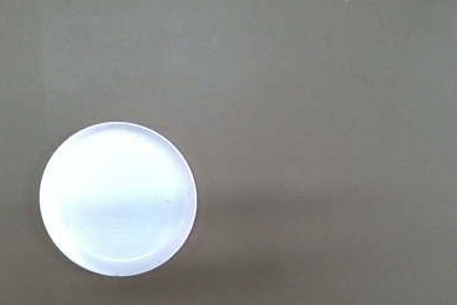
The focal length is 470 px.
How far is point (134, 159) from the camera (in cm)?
55.8
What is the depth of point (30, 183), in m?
0.565
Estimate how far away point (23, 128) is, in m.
0.551
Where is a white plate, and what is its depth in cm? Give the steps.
Pixel: (116, 183)
Edges: (40, 198), (195, 198)
Size in the image = 195 - 40 = 155 px
Real size ≈ 18.5 cm
Depth = focal length × real size / size in the image = 470 × 18.5 / 155 = 56.1 cm
